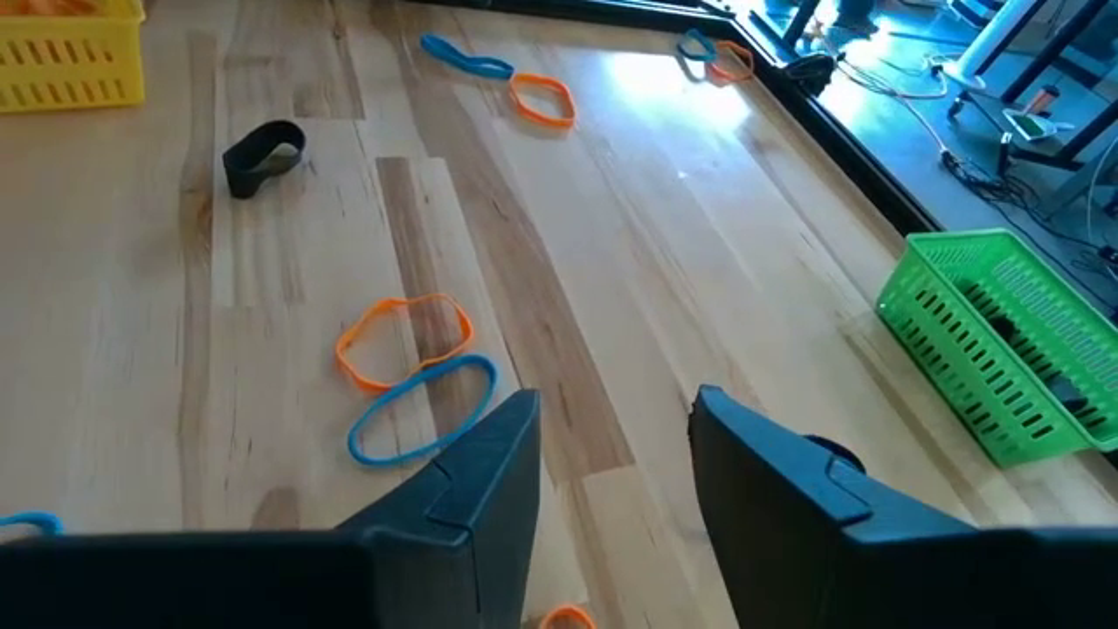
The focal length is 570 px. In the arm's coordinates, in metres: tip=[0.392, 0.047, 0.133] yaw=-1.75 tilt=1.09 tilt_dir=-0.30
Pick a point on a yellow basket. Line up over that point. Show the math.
Yellow basket: pixel (72, 67)
Going straight down, the gripper lands at: (508, 603)
Gap right in the image ≈ -0.252 m
Gap up in the image ≈ 0.227 m
Image right, in the arm's axes = (cos(yaw), sin(yaw)) = (cos(-1.75), sin(-1.75)) = (-0.178, -0.984)
Image up, in the arm's axes = (-sin(yaw), cos(yaw)) = (0.984, -0.178)
Move = gap right * image right + gap up * image up = -0.252 * (-0.178, -0.984) + 0.227 * (0.984, -0.178) = (0.268, 0.208) m
Target = tip + move = (0.392, 0.047) + (0.268, 0.208) = (0.660, 0.255) m
Distance to move = sqrt(0.268^2 + 0.208^2) = 0.339 m
Lined up before the move (within 0.02 m)? 0.339 >= 0.02, so no
